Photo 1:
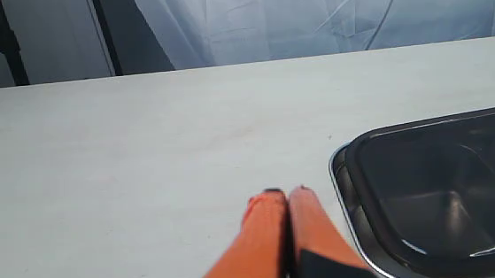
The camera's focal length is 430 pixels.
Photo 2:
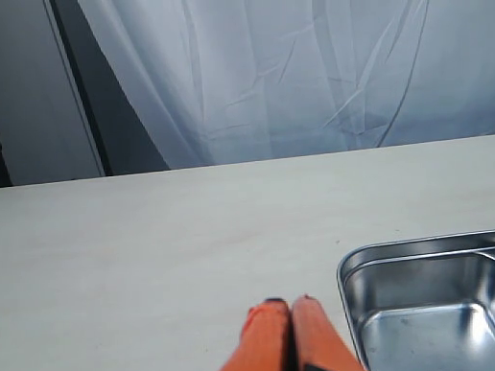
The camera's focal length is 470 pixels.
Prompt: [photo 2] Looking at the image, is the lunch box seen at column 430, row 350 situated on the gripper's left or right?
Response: Right

